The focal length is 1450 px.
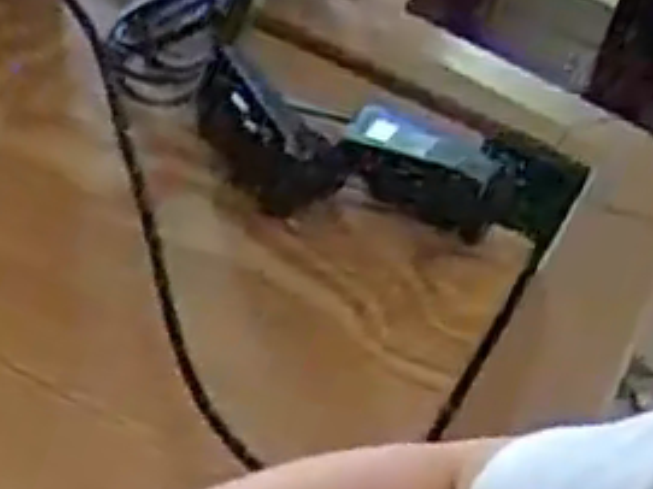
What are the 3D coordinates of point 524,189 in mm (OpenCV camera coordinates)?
(87, -25, 645)

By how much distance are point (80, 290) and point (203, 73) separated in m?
0.11

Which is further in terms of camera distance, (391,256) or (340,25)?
(340,25)

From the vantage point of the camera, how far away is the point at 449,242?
2.027ft

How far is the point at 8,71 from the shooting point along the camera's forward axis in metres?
0.65

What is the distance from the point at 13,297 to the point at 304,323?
0.12 metres

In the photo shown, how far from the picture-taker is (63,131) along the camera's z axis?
25.04 inches

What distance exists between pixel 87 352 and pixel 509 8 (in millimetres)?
739

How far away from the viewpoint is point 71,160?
0.63 m

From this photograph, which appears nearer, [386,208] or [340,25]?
[386,208]

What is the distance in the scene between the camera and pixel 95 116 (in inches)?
25.32

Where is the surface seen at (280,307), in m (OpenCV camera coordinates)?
(-0.019, 0.026, 0.604)

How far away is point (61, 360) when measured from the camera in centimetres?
58.5

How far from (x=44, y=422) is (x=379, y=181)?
173 mm

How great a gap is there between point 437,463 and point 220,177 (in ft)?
0.65

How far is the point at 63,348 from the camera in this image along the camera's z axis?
58.7cm

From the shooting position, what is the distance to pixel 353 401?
1.957 feet

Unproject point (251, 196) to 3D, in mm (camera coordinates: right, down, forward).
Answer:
(-32, -21, 624)

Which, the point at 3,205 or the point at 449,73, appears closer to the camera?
the point at 3,205

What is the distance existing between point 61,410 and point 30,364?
0.89 inches

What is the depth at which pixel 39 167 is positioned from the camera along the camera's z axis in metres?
0.62
